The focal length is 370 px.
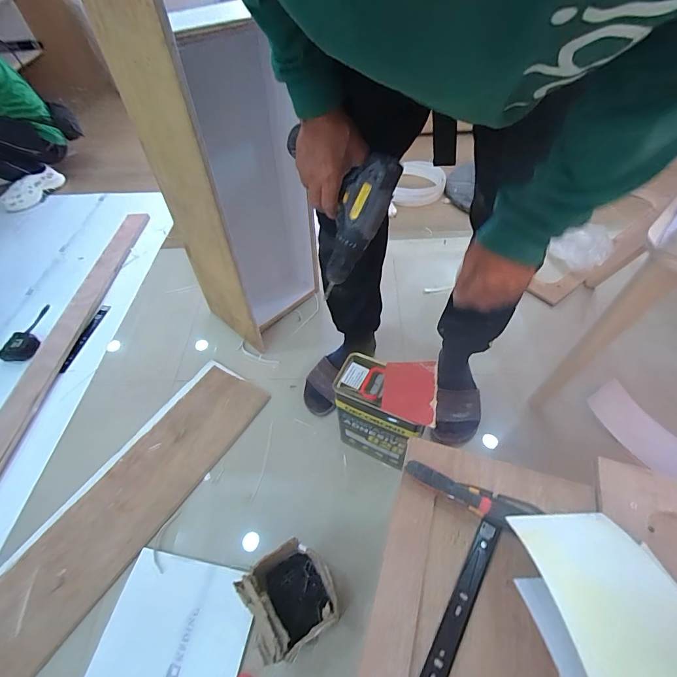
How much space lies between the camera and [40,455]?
2.703ft

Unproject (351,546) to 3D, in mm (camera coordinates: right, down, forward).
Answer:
(26, 407, 721)

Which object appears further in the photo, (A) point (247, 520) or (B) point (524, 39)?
(A) point (247, 520)

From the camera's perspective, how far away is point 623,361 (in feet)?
2.75

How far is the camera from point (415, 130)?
55.7cm

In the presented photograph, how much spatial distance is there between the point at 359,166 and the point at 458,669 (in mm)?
601

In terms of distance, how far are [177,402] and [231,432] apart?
165 millimetres

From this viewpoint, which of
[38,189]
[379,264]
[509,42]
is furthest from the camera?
[38,189]

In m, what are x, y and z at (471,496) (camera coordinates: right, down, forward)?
(0.165, 0.196, 0.458)

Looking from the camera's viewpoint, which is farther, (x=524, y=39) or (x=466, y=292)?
(x=466, y=292)

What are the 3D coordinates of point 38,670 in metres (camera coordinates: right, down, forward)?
(-0.487, 0.539, 0.599)

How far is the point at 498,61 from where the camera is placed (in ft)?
0.77

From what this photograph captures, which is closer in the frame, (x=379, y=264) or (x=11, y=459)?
(x=379, y=264)

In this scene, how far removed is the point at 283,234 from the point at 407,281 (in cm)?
39.7

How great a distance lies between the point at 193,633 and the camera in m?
0.62

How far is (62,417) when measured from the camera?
88.0 cm

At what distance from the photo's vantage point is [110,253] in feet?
4.09

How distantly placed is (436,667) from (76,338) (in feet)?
3.64

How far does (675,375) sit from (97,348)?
1406mm

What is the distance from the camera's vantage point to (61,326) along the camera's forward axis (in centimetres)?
105.1

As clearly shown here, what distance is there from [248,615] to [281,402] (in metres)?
0.41

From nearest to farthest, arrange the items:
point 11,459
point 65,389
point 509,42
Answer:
point 509,42, point 11,459, point 65,389

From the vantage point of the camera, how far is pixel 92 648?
2.061 feet
